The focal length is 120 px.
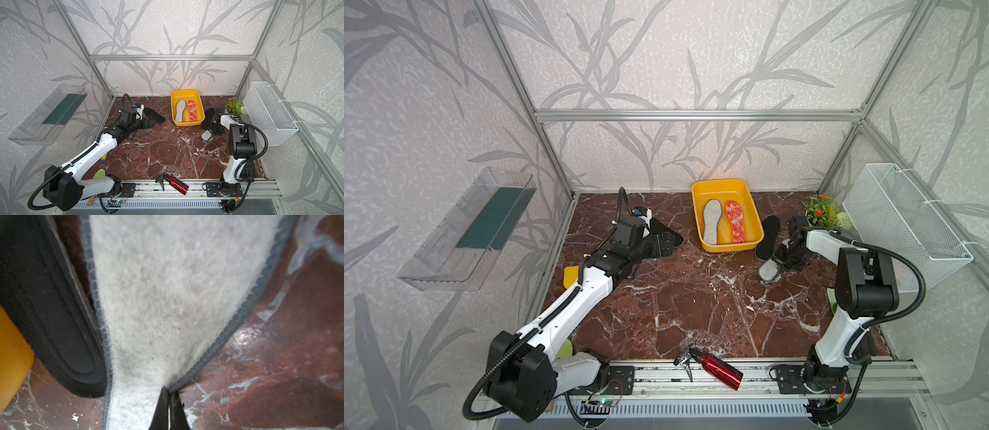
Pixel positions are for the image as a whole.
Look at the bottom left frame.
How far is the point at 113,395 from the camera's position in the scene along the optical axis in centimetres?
10.3

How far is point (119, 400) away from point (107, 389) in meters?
0.015

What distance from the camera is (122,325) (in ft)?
0.247

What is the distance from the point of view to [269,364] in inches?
3.03

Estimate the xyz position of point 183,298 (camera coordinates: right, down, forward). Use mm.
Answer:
(8, -12, 65)

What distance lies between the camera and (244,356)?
0.255 feet

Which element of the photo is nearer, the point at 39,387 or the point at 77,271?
the point at 77,271

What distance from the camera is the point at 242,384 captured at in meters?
0.086

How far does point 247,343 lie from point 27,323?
150 millimetres

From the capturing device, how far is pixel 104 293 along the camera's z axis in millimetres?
69

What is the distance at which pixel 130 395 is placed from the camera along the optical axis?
0.101m

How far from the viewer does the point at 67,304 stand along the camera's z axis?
77 mm

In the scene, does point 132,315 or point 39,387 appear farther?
point 39,387

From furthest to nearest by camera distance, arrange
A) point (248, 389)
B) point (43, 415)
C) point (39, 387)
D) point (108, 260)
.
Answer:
point (43, 415)
point (39, 387)
point (248, 389)
point (108, 260)

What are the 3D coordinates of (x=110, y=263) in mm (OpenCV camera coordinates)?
(-29, -28, 62)

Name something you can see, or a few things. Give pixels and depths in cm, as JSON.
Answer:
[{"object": "grey felt insole", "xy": [177, 289], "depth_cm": 6.4}]

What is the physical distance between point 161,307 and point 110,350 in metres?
0.046
